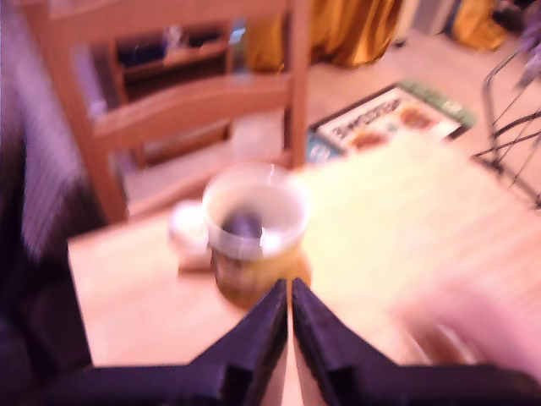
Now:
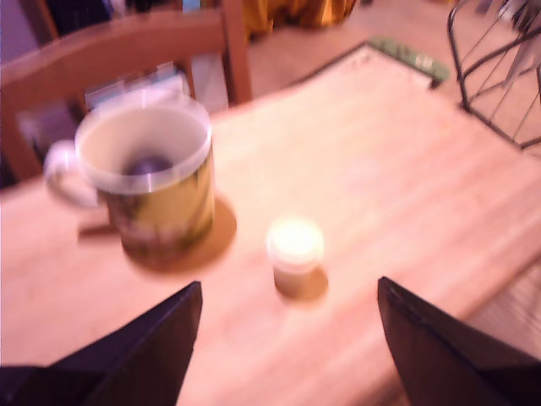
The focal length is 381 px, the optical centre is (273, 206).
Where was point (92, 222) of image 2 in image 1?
[192, 263]
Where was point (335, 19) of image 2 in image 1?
[368, 60]
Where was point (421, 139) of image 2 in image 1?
[471, 211]
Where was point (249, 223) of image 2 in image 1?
[323, 277]
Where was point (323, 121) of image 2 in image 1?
[383, 185]
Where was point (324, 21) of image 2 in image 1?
[357, 61]
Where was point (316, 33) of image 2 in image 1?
[348, 71]
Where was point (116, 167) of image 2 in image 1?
[221, 223]
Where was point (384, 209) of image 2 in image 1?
[440, 274]
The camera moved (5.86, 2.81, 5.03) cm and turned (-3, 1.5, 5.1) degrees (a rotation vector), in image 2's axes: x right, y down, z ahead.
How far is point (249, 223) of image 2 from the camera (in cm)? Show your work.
Match in image 1: (323, 277)
Lens distortion: small
Corrected for the turn = (323, 277) rotated by (3, -1.5, -5.1) degrees = (318, 252)
Parallax in x = 318 − 249 = 69 px
Pixels from centre = 318 − 273 = 45 px
Depth = (focal length × move right − pixels from centre × move ahead) / parallax = (381 × 5.86 − 45 × 5.03) / 69 = (2232.66 − 226.35) / 69 = 2006.31 / 69 = 29.1 cm
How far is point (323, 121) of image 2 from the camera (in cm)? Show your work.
Match in image 1: (383, 185)
Lens distortion: small
Corrected for the turn = (383, 185) rotated by (3, -1.5, -5.1) degrees = (370, 156)
Parallax in x = 370 − 323 = 47 px
Pixels from centre = 370 − 273 = 97 px
Depth = (focal length × move right − pixels from centre × move ahead) / parallax = (381 × 5.86 − 97 × 5.03) / 47 = (2232.66 − 487.91) / 47 = 1744.75 / 47 = 37.1 cm
